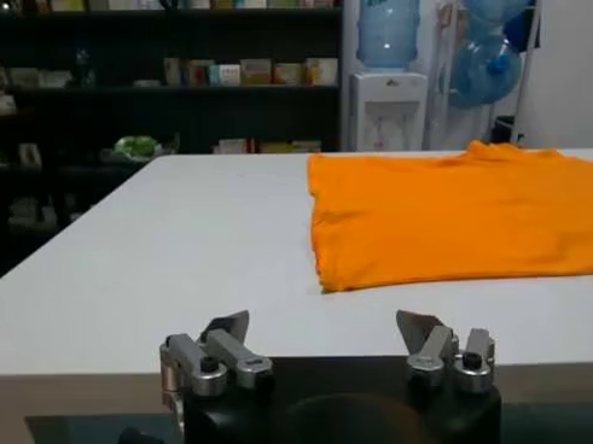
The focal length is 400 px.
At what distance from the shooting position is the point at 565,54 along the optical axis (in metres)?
1.915

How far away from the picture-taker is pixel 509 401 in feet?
0.907

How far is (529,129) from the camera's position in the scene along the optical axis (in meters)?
2.057

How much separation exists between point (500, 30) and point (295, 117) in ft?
3.263

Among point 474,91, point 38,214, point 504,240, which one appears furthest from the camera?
point 38,214

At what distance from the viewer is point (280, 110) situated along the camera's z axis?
204.8cm

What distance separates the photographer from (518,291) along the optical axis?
1.138 feet

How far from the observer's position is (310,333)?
30.5 cm

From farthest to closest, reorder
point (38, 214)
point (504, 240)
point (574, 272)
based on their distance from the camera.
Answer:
point (38, 214)
point (504, 240)
point (574, 272)

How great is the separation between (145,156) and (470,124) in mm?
1644

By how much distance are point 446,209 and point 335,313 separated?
26.9cm

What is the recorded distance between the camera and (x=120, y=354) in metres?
0.292

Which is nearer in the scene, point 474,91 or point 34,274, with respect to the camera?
point 34,274

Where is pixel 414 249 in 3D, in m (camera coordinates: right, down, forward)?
(0.126, 0.029, 0.420)

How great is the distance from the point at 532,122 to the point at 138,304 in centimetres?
225.6

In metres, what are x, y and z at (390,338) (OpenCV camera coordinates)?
(0.071, 0.087, 0.296)

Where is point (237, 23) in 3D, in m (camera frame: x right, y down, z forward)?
(-0.281, -0.945, 1.913)

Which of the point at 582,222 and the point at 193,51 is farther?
the point at 193,51

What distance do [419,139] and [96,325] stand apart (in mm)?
1658

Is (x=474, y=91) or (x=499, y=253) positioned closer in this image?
(x=499, y=253)

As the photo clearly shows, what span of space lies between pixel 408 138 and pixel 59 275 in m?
1.598

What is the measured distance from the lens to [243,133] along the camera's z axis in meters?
2.094

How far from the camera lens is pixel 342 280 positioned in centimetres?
36.7
